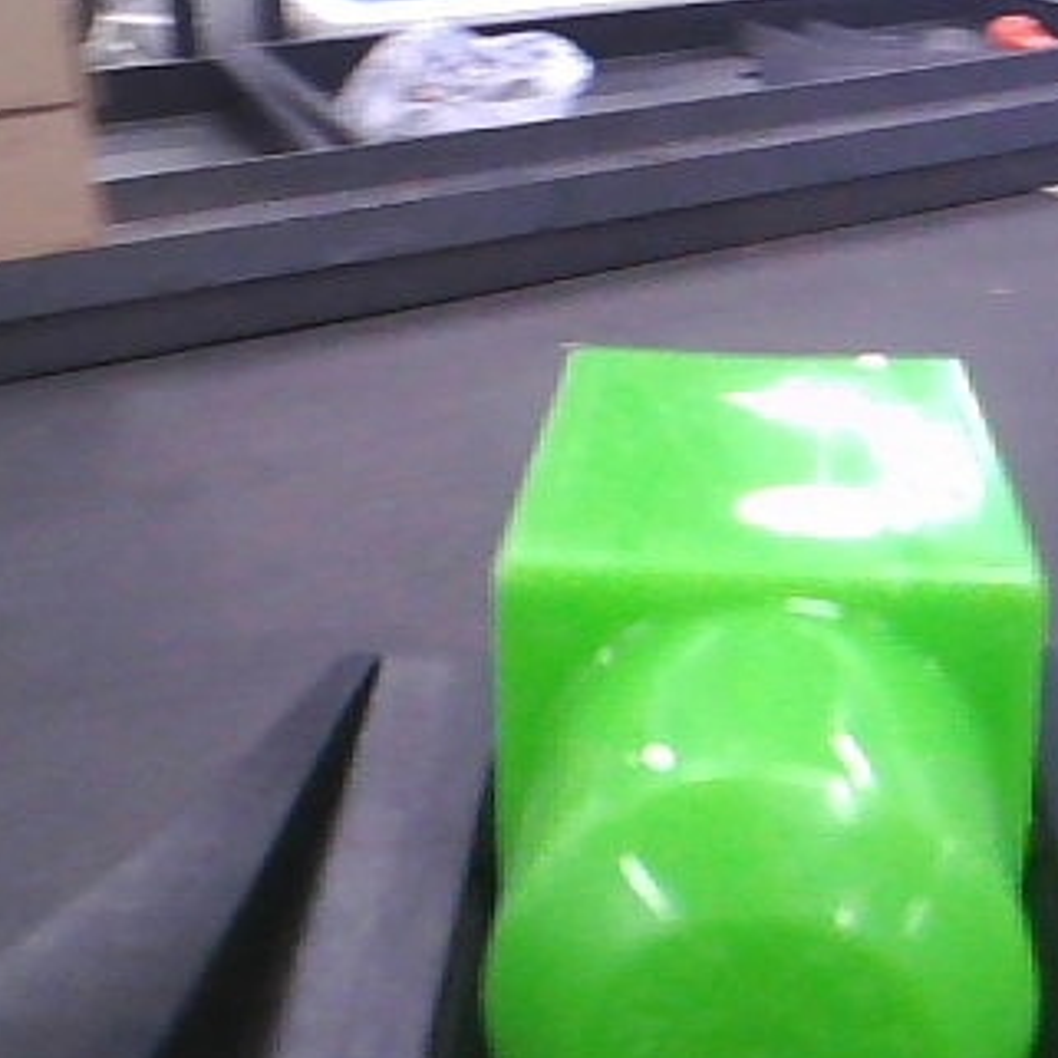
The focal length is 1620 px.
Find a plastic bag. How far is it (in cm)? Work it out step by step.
Location: (440, 77)
Edge pixels: (342, 89), (590, 60)
Size in pixels = √((590 − 342)² + (89 − 60)²) = 250 px
True size ≈ 26.7 cm
Depth = focal length × true size / size in pixels = 1620 × 26.7 / 250 = 173.0 cm
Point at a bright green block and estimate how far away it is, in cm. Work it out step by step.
Location: (769, 581)
Edge pixels: (497, 750), (1031, 763)
Size in pixels = √((1031 − 497)² + (763 − 750)²) = 534 px
True size ≈ 3.2 cm
Depth = focal length × true size / size in pixels = 1620 × 3.2 / 534 = 9.7 cm
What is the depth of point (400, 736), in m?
0.106
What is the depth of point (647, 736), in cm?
8.9
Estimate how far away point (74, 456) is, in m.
0.842
